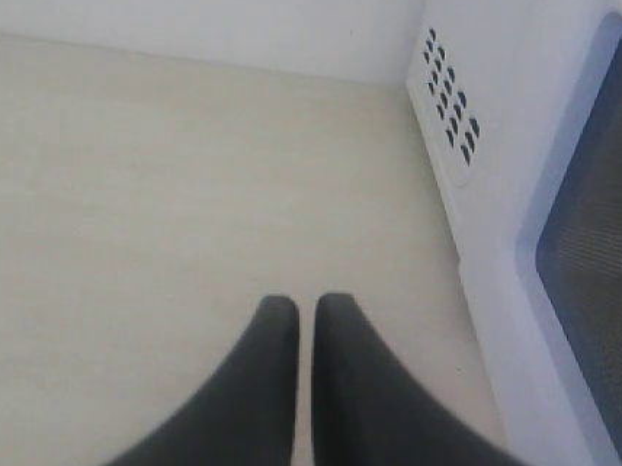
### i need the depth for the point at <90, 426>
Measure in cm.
33.4

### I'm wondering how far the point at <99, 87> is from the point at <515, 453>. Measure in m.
0.447

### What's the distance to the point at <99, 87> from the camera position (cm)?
60.4

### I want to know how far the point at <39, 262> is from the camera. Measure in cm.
41.7

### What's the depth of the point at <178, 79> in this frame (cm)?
63.8

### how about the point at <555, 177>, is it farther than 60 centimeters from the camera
no

